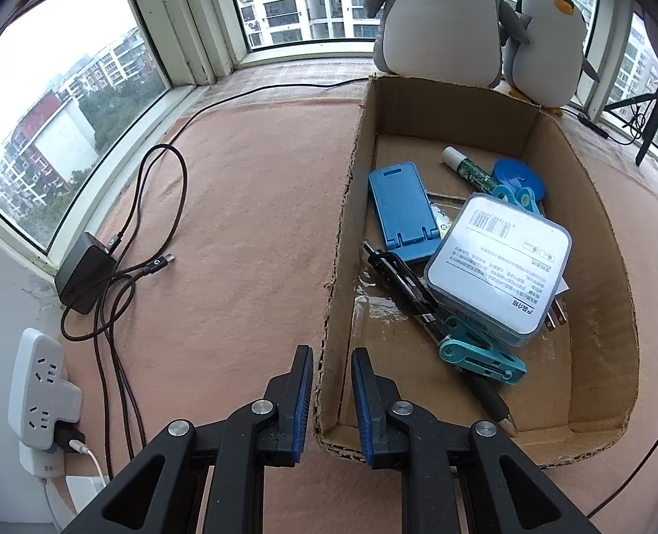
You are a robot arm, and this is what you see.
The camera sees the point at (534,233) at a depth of 11.8 centimetres.
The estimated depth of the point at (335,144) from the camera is 24.5 centimetres.
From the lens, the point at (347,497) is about 11.4 centimetres away.
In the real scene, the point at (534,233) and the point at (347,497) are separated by 18.0 centimetres, point to point.
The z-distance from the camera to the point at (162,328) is 17.6 centimetres.
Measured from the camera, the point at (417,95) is 19.8 centimetres away.
